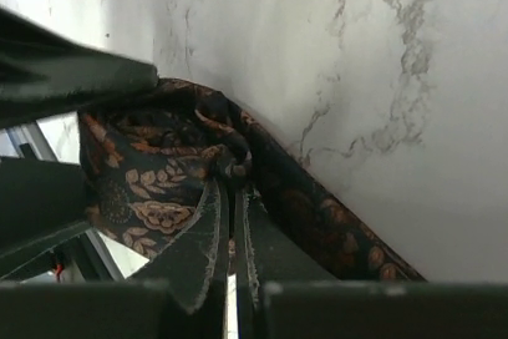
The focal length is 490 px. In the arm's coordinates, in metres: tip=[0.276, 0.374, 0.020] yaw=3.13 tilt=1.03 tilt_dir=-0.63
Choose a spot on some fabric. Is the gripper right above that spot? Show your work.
Fabric: pixel (151, 148)
Going straight down, the gripper lands at: (235, 192)
Offset right in the picture ≈ -0.016 m
Offset up in the picture ≈ 0.014 m
Picture right, in the arm's axes = (cos(yaw), sin(yaw)) = (cos(3.13), sin(3.13)) = (-1.000, 0.012)
Picture up, in the arm's axes = (-sin(yaw), cos(yaw)) = (-0.012, -1.000)
Move = offset right × picture right + offset up × picture up = -0.016 × (-1.000, 0.012) + 0.014 × (-0.012, -1.000) = (0.016, -0.014) m
Target = tip + move = (0.276, 0.374) + (0.016, -0.014) = (0.292, 0.360) m
Distance to move = √(0.016² + (-0.014)²) = 0.021 m
Lined up (within 0.02 m)? 0.021 ≥ 0.02, so no
